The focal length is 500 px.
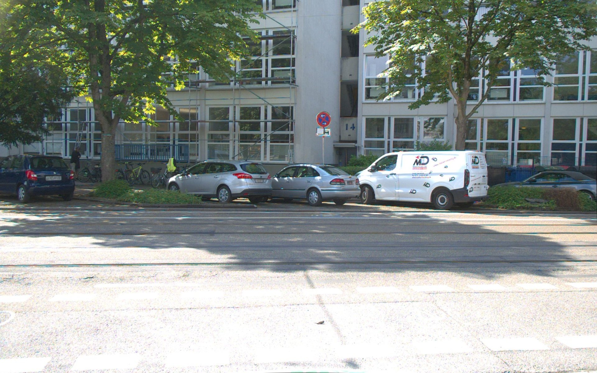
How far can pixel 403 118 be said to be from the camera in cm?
3396

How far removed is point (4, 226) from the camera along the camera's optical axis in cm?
1093

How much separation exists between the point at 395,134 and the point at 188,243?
95.5ft

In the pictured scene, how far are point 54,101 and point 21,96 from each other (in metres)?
3.05

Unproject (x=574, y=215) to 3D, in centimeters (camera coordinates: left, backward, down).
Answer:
(-850, -1576, 96)

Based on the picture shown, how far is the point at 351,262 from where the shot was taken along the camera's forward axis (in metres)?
7.65

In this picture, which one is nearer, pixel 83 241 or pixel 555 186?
pixel 83 241

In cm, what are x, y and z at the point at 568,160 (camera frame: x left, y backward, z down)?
(-1569, -2970, -128)

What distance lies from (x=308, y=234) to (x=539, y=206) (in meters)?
10.8

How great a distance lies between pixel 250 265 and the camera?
7272mm

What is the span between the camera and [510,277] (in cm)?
686

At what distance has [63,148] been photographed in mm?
30390

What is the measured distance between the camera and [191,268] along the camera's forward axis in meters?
7.04

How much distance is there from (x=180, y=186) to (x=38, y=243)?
9825 mm

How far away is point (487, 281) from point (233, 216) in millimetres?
8502

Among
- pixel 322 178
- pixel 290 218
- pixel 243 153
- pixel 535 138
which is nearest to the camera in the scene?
pixel 290 218

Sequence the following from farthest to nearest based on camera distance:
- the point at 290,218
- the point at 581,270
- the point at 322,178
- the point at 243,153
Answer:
the point at 243,153 > the point at 322,178 > the point at 290,218 > the point at 581,270

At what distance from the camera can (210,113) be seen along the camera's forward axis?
27.7 metres

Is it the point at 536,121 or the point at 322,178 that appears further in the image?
the point at 536,121

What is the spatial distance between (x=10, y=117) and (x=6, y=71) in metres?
5.89

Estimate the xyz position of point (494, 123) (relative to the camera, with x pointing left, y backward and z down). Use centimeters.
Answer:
(-1354, -3553, -404)

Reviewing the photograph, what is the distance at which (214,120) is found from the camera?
28.2 metres

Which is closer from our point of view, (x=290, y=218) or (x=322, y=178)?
(x=290, y=218)
